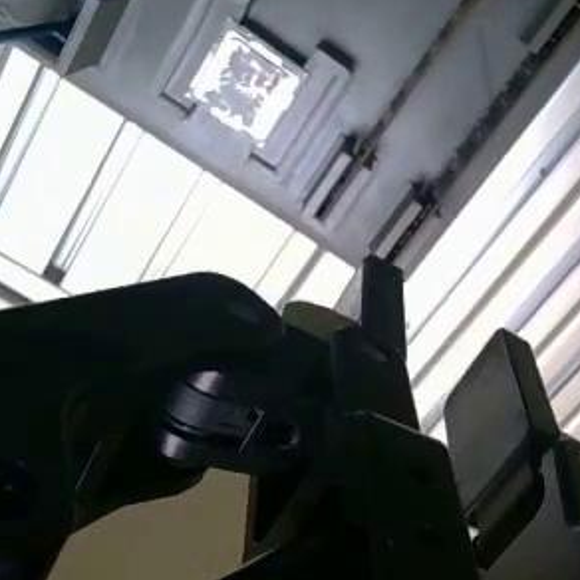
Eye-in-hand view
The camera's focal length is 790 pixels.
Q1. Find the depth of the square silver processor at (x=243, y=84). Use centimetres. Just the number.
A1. 31.7

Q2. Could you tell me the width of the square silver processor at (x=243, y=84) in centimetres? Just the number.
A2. 3.8

